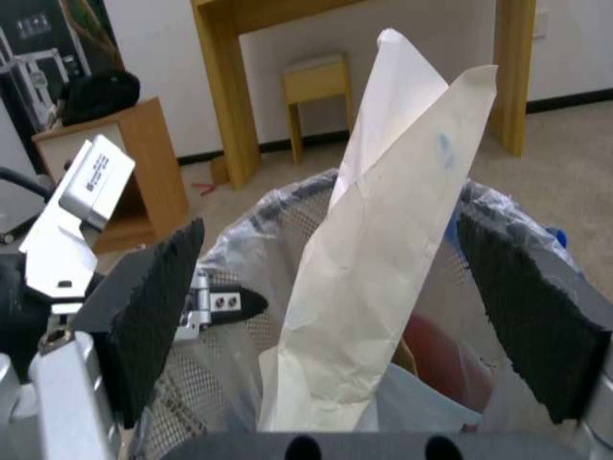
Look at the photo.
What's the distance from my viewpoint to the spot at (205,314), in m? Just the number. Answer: 0.222
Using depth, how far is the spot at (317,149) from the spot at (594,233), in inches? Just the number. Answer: 50.4
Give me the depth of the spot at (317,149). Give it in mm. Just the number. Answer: 1830
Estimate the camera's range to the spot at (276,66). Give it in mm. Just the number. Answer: 1781
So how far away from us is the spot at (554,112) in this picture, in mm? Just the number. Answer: 1474
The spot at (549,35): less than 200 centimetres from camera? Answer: yes
